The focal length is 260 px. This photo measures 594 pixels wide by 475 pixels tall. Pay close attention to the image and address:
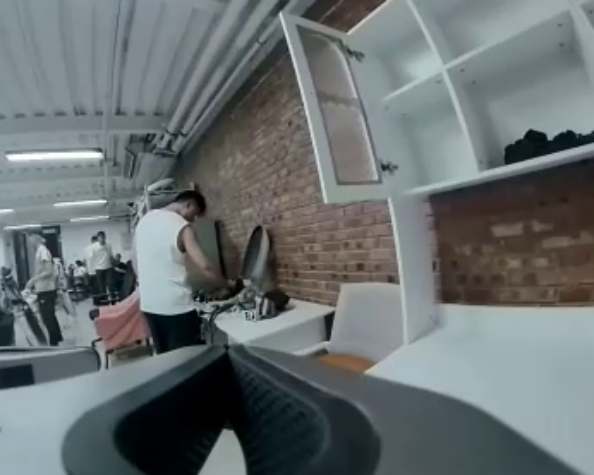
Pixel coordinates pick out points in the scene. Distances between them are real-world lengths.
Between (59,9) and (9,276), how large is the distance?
197.2 centimetres

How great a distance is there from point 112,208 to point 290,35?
3.93m

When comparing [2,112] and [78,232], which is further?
[78,232]

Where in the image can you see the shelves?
(539, 76)

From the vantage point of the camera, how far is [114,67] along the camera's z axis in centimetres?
159.5

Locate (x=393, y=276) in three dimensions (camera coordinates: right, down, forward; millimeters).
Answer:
(459, 185, 1245)

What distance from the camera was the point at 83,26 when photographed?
1.08m

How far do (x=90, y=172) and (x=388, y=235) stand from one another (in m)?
4.18

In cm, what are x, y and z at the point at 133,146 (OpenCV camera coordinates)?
(-217.8, -124.9, 291.1)

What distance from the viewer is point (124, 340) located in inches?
89.89

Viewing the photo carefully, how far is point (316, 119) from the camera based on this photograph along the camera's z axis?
700 millimetres

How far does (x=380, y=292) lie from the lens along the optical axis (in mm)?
1269

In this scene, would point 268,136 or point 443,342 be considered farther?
point 268,136

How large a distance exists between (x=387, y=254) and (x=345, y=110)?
72.4 cm

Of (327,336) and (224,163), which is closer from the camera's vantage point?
(327,336)

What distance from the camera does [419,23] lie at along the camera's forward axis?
2.149 ft

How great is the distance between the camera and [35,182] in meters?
2.56

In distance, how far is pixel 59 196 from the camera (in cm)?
290.5
